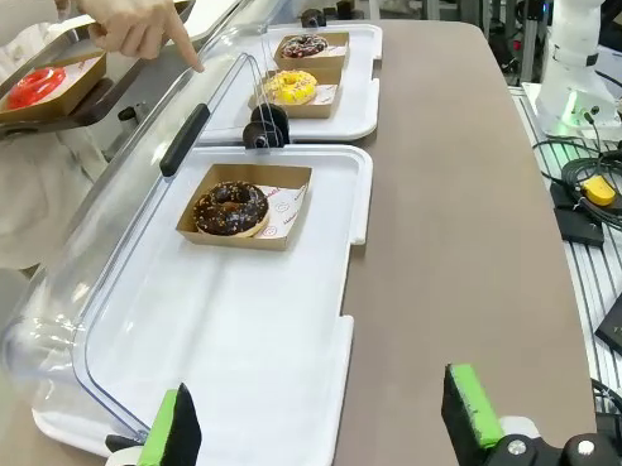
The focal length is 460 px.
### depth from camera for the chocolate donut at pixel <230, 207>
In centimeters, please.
55.7 cm.

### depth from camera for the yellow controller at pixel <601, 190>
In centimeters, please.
71.4 cm.

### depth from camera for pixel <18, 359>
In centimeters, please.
27.3 cm.

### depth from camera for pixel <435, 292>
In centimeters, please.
47.6 cm.

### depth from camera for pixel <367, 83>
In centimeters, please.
78.0 cm.

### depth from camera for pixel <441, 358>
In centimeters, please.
42.2 cm.

